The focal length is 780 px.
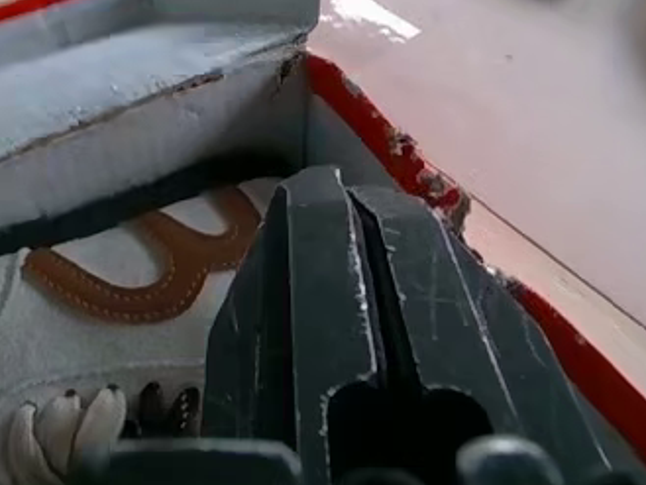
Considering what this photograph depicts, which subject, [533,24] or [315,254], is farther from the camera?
[533,24]

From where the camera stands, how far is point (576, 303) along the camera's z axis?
0.904ft

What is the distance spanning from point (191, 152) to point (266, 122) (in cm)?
2.3

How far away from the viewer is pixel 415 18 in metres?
0.36

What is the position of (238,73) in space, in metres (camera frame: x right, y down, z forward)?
(-0.022, -0.045, 0.200)

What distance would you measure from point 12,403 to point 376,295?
137 mm

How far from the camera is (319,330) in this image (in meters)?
0.07

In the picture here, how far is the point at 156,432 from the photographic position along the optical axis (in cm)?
19.3

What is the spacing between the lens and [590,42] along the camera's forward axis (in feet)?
1.17

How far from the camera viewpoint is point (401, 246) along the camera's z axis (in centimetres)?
8.0

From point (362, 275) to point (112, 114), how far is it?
0.13 metres

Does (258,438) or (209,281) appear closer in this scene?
(258,438)

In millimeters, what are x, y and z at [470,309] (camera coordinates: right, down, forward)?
(14, 6, 73)

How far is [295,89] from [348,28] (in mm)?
146

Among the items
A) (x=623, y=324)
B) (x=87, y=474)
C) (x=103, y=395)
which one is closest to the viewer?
(x=87, y=474)

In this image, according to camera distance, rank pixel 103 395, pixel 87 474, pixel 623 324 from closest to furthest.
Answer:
pixel 87 474 < pixel 103 395 < pixel 623 324

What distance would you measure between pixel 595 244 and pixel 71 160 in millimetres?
192

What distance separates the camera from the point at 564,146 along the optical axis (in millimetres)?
316

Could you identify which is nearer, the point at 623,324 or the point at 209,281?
the point at 209,281

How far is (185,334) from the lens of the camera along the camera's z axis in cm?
19.3

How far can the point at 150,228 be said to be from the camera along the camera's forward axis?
8.02 inches

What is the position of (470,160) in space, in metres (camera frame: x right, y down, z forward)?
(0.058, -0.033, 0.308)

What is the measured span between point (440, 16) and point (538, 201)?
11.2cm
